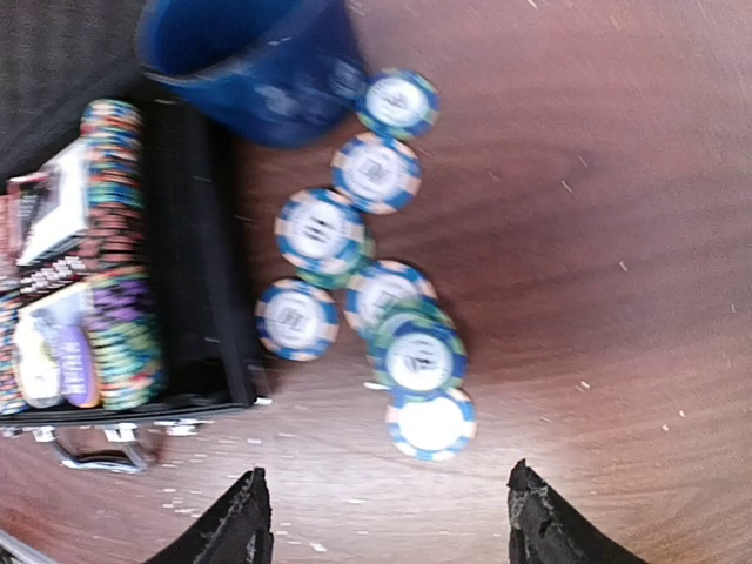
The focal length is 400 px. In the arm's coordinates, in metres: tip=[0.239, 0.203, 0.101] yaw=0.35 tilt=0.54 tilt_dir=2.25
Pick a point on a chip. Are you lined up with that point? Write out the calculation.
Chip: at (296, 314)
Where the gripper would land: (424, 412)
Offset right in the picture ≈ -0.062 m
Offset up in the picture ≈ 0.047 m
Picture right, in the arm's axes = (cos(yaw), sin(yaw)) = (cos(0.35), sin(0.35)) = (0.939, 0.343)
Picture up, in the arm's axes = (-sin(yaw), cos(yaw)) = (-0.343, 0.939)
Move = offset right * picture right + offset up * picture up = -0.062 * (0.939, 0.343) + 0.047 * (-0.343, 0.939) = (-0.074, 0.023) m
Goal = tip + move = (0.239, 0.203) + (-0.074, 0.023) = (0.165, 0.226) m
Distance to move = sqrt((-0.074)^2 + 0.023^2) = 0.077 m
Lined up (within 0.02 m)? 0.077 >= 0.02, so no
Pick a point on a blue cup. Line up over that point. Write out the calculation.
Blue cup: at (270, 67)
Where the gripper would land: (424, 412)
Offset right in the picture ≈ -0.043 m
Offset up in the picture ≈ 0.134 m
Picture right, in the arm's axes = (cos(yaw), sin(yaw)) = (cos(0.35), sin(0.35)) = (0.939, 0.343)
Picture up, in the arm's axes = (-sin(yaw), cos(yaw)) = (-0.343, 0.939)
Move = offset right * picture right + offset up * picture up = -0.043 * (0.939, 0.343) + 0.134 * (-0.343, 0.939) = (-0.086, 0.111) m
Goal = tip + move = (0.239, 0.203) + (-0.086, 0.111) = (0.153, 0.314) m
Distance to move = sqrt((-0.086)^2 + 0.111^2) = 0.140 m
Lined up before the move (within 0.02 m)? 0.140 >= 0.02, so no
